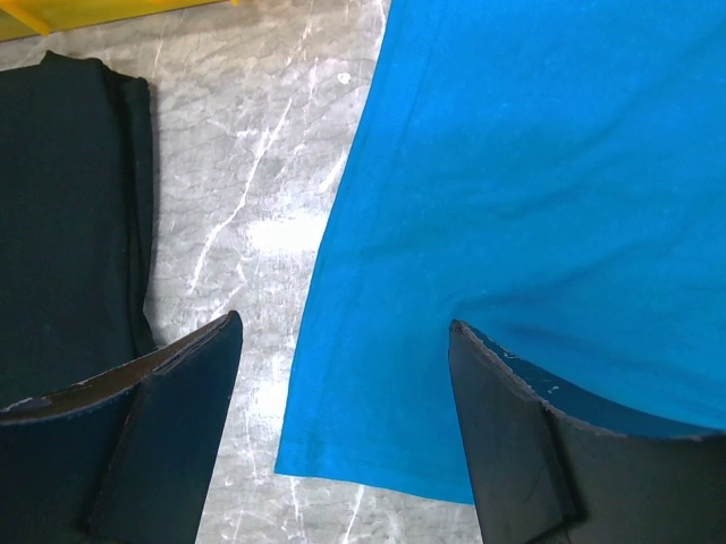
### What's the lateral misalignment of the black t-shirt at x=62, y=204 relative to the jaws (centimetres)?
17.1 cm to the left

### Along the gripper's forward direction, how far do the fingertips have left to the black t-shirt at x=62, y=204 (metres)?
0.113 m

